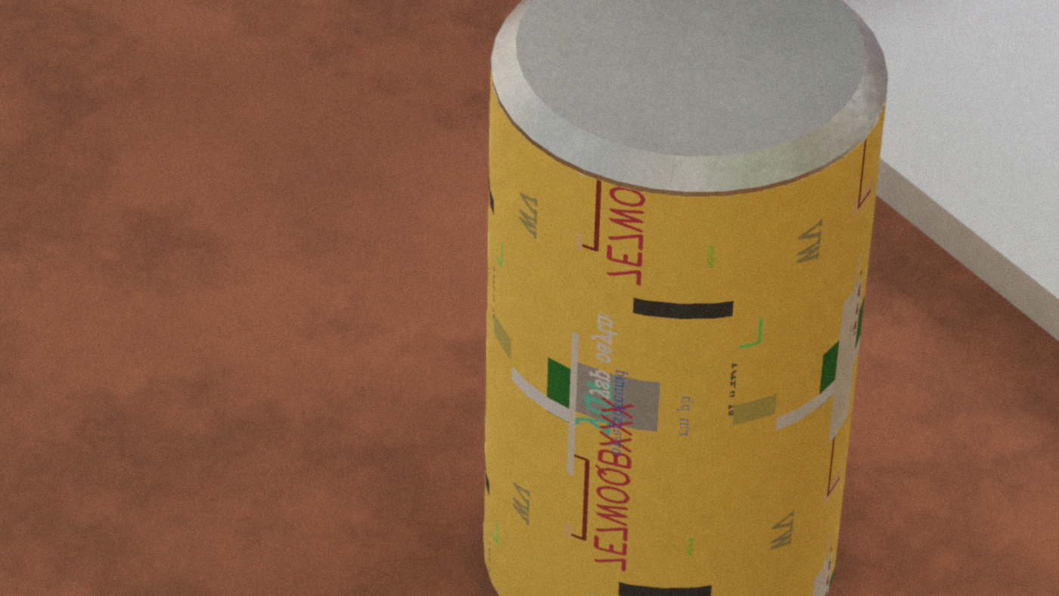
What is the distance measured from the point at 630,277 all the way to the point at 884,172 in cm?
17.9

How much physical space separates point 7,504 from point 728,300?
0.168 meters

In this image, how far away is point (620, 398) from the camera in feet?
1.904

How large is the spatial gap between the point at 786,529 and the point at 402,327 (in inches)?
4.78

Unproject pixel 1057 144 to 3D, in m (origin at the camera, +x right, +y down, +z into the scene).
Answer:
(0.112, -0.033, 0.733)

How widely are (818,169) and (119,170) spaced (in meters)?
0.226

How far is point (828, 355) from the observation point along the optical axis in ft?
1.927

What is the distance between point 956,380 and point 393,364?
0.113 m

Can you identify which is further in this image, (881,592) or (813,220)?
(881,592)

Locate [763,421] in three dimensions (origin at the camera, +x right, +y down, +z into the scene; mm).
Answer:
(40, 21, 586)

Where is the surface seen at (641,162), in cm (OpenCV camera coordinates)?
(1.8, -2.2, 55.0)

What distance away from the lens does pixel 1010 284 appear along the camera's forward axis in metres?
0.707

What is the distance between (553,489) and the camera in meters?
0.603

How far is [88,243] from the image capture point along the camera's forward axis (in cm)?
71.8

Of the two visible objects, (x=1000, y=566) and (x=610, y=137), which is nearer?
(x=610, y=137)

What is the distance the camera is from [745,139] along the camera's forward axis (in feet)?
1.812

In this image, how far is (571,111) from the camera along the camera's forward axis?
21.93 inches

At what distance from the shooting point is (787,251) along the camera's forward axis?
56.2 cm

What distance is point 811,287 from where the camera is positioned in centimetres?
57.1

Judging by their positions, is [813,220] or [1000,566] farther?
[1000,566]

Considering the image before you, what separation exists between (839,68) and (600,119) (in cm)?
4.2
